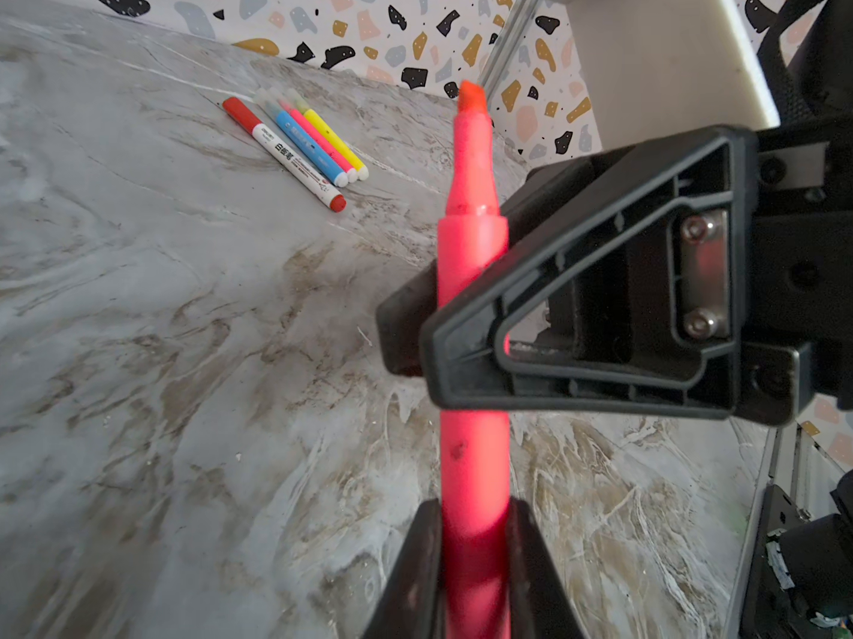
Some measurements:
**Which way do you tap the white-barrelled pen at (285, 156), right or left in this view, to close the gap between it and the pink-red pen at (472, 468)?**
right

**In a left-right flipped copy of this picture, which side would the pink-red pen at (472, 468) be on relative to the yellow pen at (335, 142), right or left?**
left

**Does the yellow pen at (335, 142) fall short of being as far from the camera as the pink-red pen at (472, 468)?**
no

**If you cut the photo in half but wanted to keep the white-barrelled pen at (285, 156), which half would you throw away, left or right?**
right

